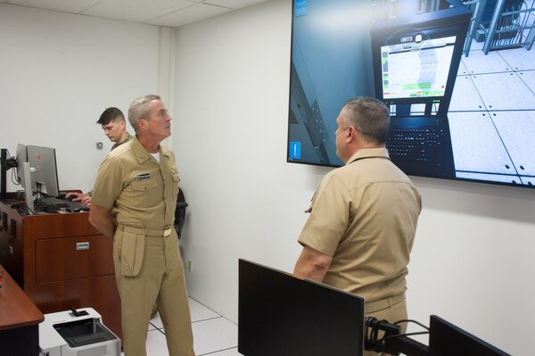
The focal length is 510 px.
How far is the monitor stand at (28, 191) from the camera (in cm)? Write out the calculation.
Edge pixels: (25, 162), (30, 213)
Real size ≈ 34.8 cm
Size in pixels = √((30 - 25)² + (213 - 162)²) = 51 px
Distance from the camera = focal length · real size / size in pixels = 510 · 34.8 / 51 = 348.0 cm
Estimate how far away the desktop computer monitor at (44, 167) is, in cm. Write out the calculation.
Edge pixels: (45, 146), (49, 195)
Real size ≈ 35.7 cm
Size in pixels = √((49 - 45)² + (195 - 146)²) = 49 px
Distance from the camera = focal length · real size / size in pixels = 510 · 35.7 / 49 = 371.6 cm
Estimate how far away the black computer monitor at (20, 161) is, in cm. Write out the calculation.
Edge pixels: (21, 143), (23, 186)
Real size ≈ 33.1 cm
Size in pixels = √((23 - 21)² + (186 - 143)²) = 43 px
Distance from the camera = focal length · real size / size in pixels = 510 · 33.1 / 43 = 392.6 cm
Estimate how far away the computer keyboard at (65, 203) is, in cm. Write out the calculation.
Edge pixels: (35, 206), (87, 206)
Real size ≈ 39.0 cm
Size in pixels = 87 - 35 = 52 px
Distance from the camera = focal length · real size / size in pixels = 510 · 39.0 / 52 = 382.5 cm
